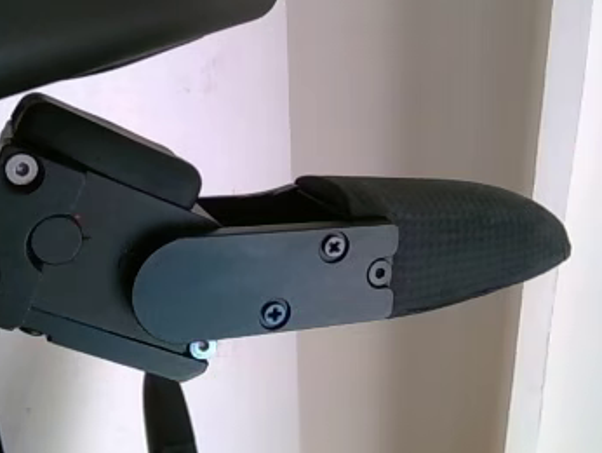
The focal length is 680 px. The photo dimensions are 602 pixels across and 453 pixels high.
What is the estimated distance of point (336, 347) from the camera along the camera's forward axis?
19.58 inches

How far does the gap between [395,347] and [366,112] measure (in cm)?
16.0

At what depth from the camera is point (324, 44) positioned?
0.426 metres

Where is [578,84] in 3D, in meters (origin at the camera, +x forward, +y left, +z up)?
(0.367, -0.143, 0.074)

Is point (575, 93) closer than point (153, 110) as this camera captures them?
No

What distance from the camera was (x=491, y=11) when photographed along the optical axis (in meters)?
0.387

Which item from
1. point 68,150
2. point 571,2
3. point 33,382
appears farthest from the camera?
point 571,2

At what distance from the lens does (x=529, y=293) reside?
1.359 feet

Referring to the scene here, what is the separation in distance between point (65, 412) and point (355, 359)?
0.285 metres

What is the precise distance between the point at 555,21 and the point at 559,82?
0.104ft

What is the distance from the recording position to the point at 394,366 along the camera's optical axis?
487mm

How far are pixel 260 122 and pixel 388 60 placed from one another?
92 mm

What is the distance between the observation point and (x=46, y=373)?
0.738 feet

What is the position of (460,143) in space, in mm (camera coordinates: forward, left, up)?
(425, -95, 51)

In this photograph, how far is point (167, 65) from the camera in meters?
0.278

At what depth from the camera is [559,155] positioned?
38.2cm

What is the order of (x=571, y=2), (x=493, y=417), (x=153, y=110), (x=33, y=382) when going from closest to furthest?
(x=33, y=382) → (x=153, y=110) → (x=571, y=2) → (x=493, y=417)

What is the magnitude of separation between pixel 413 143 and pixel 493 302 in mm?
107

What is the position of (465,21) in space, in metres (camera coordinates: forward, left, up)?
(0.395, -0.094, 0.118)

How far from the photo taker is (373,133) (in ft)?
1.447

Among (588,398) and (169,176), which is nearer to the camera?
(169,176)

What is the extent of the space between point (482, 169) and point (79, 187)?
377 millimetres

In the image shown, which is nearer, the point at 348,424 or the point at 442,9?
the point at 442,9
